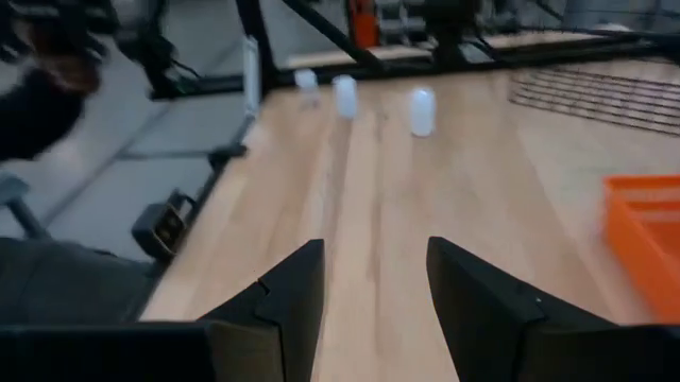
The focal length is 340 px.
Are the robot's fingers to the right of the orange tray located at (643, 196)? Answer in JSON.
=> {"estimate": false}
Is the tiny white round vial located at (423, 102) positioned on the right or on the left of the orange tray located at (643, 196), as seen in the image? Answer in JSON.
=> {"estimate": "left"}
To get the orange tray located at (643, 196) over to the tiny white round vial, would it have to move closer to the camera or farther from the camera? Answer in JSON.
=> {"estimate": "farther"}
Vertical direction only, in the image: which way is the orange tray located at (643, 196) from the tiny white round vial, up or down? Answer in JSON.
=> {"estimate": "down"}
